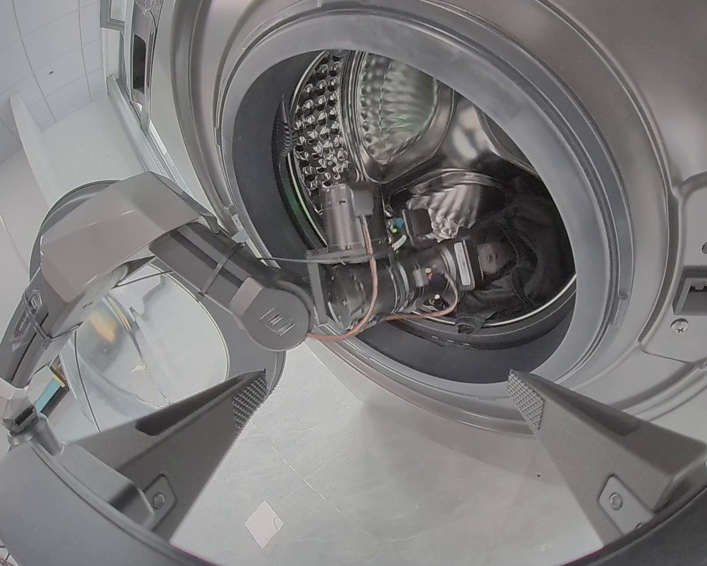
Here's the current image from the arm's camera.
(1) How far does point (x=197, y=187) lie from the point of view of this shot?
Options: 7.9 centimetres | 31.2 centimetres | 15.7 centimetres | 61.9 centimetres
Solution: 31.2 centimetres
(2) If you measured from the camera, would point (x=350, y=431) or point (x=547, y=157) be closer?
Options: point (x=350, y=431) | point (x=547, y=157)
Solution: point (x=547, y=157)
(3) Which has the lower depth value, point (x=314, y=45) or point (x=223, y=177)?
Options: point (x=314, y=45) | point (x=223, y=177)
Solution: point (x=314, y=45)
